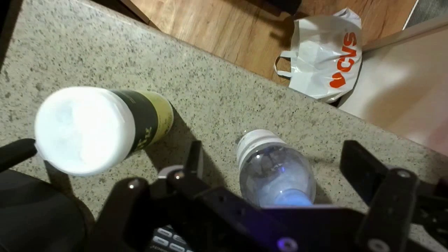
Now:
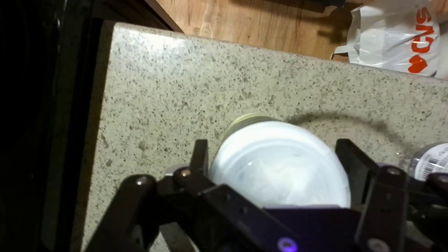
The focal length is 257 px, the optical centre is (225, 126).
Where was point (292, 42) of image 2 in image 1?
[246, 37]
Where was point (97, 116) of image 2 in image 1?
[3, 53]
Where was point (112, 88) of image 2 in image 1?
[20, 33]
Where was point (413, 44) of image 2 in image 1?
[338, 63]
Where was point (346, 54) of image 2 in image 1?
[289, 59]
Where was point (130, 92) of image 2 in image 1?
[35, 39]
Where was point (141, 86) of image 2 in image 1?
[46, 36]
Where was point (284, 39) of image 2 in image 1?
[240, 32]
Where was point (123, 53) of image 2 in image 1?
[34, 5]
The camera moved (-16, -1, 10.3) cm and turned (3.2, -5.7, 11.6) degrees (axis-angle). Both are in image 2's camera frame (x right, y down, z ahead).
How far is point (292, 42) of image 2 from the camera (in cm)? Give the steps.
Same point in image 1: (246, 37)
Lens distortion: small
Without the rotation = (246, 37) rotated by (-3.2, 5.7, -11.6) degrees = (254, 47)
Parallax in x = 254 - 292 = -38 px
Pixels from centre = 254 - 225 = 29 px
Depth = (focal length * move right - pixels from centre * move ahead) / parallax = (257 * (-16) - 29 * 10.3) / (-38) = (-4112 - 298.7) / (-38) = -4410.7 / (-38) = 116.1 cm
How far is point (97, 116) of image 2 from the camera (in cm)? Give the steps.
Same point in image 1: (3, 53)
Lens distortion: small
Without the rotation = (3, 53) rotated by (-3.2, 5.7, -11.6) degrees = (38, 113)
Parallax in x = 38 - 97 = -59 px
Pixels from centre = 38 - 225 = -187 px
Depth = (focal length * move right - pixels from centre * move ahead) / parallax = (257 * (-16) - (-187) * 10.3) / (-59) = (-4112 - (-1926.1)) / (-59) = -2185.9 / (-59) = 37.0 cm
